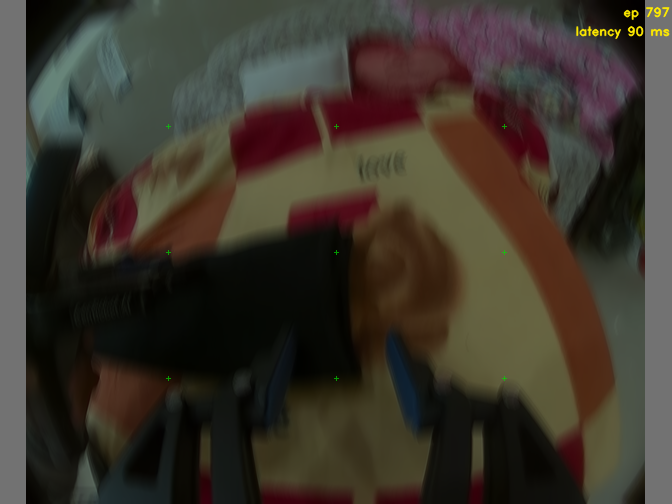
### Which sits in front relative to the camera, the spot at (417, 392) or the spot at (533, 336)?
the spot at (417, 392)

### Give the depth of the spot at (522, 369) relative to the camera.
100 millimeters

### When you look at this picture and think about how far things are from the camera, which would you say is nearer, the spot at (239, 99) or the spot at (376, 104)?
the spot at (376, 104)

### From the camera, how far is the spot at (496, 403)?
62 millimeters

